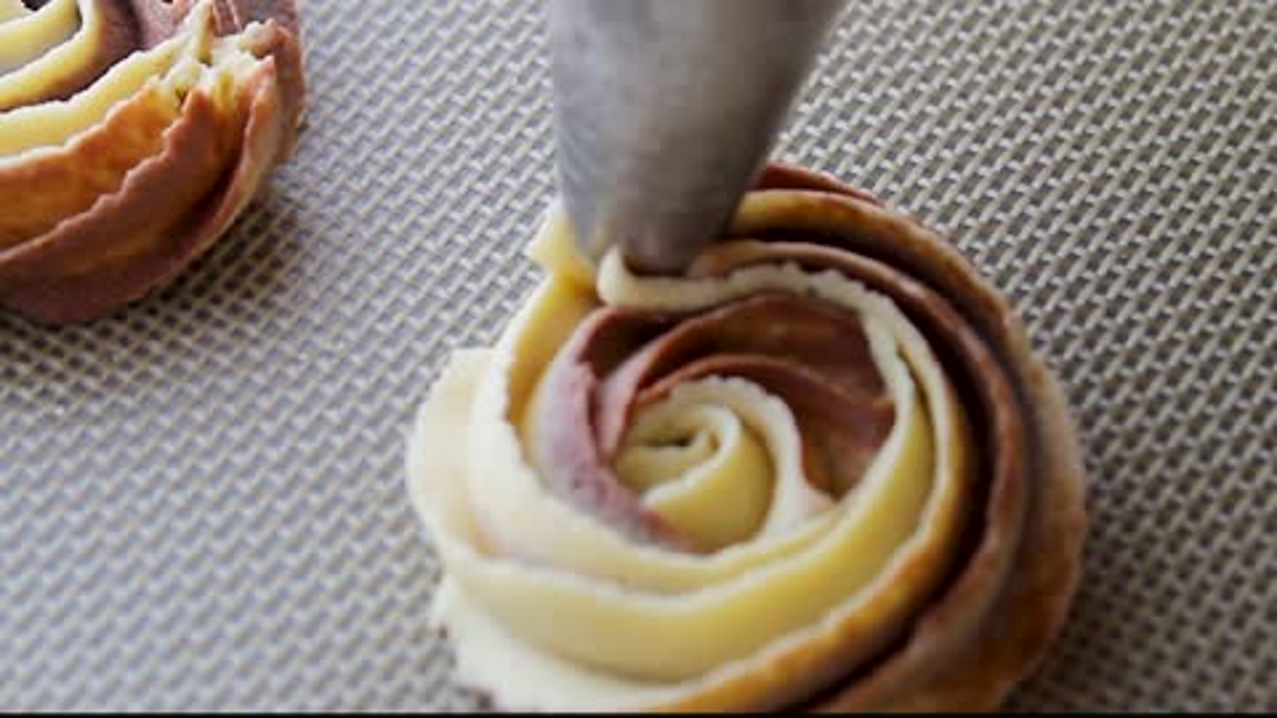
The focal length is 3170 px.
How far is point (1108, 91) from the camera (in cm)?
30.9
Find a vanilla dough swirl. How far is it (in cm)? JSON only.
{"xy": [756, 474], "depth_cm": 26.5}
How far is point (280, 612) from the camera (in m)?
0.271
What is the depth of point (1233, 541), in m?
0.274
